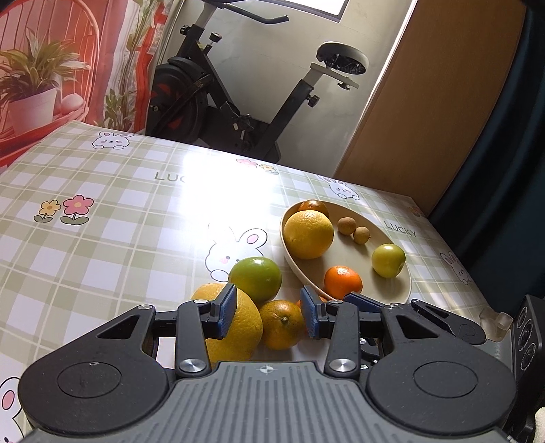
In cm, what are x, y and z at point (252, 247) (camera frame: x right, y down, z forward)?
(-1.6, 2.0, 29.4)

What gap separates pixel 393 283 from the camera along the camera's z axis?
1.021ft

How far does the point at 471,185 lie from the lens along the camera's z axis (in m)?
0.519

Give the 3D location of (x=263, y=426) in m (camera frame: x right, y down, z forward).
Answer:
(-0.001, 0.041, 0.042)

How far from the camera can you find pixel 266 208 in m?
0.361

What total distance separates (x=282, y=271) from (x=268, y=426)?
0.239 metres

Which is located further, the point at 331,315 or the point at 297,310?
the point at 297,310

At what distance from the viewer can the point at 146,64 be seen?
32.46 inches

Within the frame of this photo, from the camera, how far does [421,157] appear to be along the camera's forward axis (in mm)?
579

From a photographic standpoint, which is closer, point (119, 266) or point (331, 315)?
point (331, 315)

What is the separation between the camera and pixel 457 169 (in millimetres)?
550

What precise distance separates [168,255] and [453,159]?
28.17 inches

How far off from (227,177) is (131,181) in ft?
0.488

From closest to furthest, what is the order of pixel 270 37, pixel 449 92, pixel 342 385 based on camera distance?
pixel 342 385 → pixel 449 92 → pixel 270 37

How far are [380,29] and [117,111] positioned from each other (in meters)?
1.209

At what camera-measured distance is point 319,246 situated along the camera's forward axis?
27.3 centimetres

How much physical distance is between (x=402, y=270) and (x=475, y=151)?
0.492m

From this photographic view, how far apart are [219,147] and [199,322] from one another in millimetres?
1145

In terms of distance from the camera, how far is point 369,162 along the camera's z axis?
25.29 inches

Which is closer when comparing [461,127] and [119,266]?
[119,266]

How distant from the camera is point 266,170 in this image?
0.457 m

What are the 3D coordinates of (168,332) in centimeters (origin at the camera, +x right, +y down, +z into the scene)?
(-3.9, 4.0, 9.0)

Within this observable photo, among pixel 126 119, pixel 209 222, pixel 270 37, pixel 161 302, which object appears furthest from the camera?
pixel 270 37
